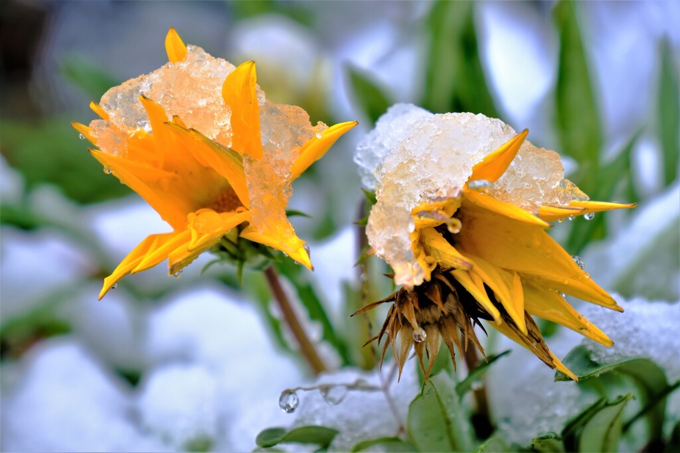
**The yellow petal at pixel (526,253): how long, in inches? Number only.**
1.2

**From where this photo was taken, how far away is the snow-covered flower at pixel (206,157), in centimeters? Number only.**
17.1

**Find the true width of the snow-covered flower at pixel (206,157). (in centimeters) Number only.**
5.1

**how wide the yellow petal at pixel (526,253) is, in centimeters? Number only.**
0.9

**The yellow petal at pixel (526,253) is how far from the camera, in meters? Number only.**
0.167

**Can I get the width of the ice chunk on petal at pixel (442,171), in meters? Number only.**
0.034

